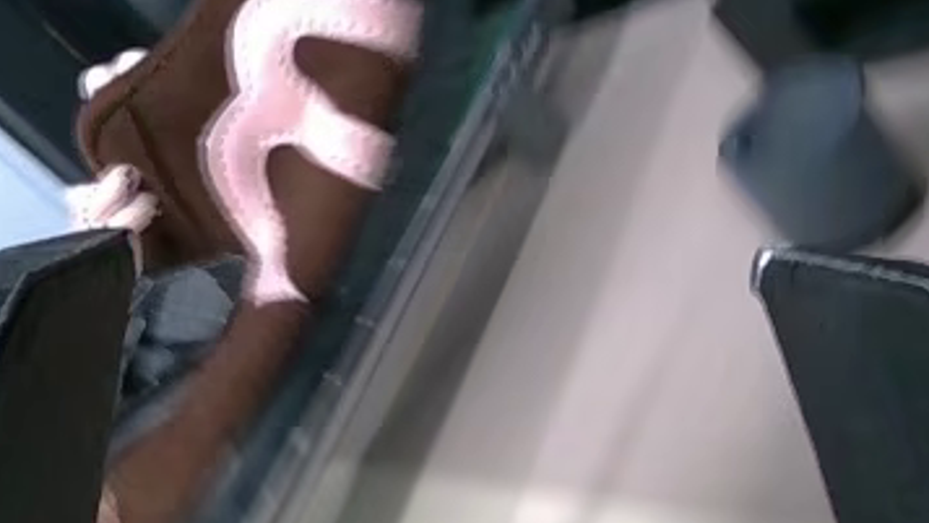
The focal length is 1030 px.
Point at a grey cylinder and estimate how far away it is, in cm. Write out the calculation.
Position in the image: (813, 154)
Edges: (752, 196), (877, 127)
Size in the image = sqrt((877 - 752)^2 + (196 - 127)^2) = 143 px
Real size: about 5.5 cm
Depth = focal length * real size / size in the image = 1030 * 5.5 / 143 = 39.6 cm
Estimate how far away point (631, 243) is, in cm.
53.7
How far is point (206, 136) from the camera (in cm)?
54.9
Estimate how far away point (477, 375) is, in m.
0.553
